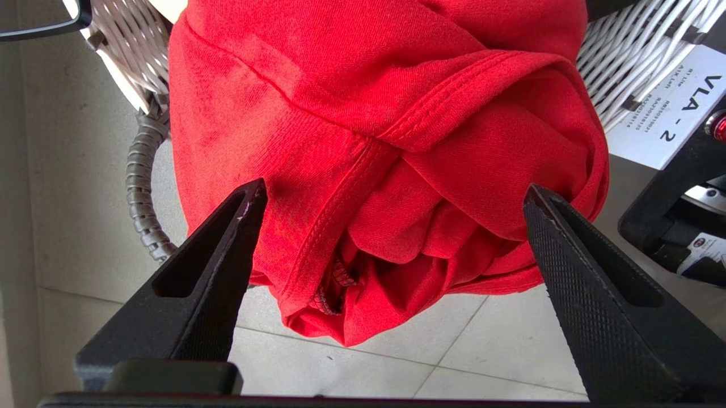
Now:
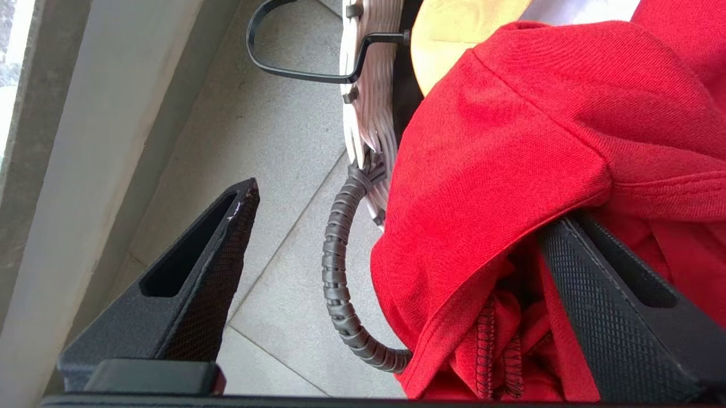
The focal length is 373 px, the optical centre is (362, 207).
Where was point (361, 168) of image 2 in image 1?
[147, 113]
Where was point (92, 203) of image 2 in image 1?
out of view
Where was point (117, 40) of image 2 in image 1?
out of view
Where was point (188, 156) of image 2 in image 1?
[50, 166]
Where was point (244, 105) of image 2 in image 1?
[82, 92]
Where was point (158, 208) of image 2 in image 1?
[46, 231]
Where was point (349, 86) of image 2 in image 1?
[87, 30]
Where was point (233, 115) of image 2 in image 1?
[76, 106]
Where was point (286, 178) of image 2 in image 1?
[164, 154]
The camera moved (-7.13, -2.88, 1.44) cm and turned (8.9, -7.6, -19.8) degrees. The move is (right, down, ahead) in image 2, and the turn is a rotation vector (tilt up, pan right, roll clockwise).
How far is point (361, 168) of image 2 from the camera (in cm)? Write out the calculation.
Same point in image 1: (147, 113)
Lens distortion: small
Without the rotation = (147, 113) rotated by (-8.9, 7.6, 19.8) degrees = (244, 123)
Disparity in x = 244 − 361 = -117 px
Pixels from centre = 244 − 362 = -118 px
Depth = (focal length × move right − pixels from centre × move ahead) / disparity = (373 × (-7.13) − (-118) × 1.44) / (-117) = (-2659.49 − (-169.92)) / (-117) = -2489.57 / (-117) = 21.3 cm
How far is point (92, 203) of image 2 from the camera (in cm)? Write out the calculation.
Same point in image 1: out of view, so can't triangulate
Depth by eye ≈ 46.3 cm
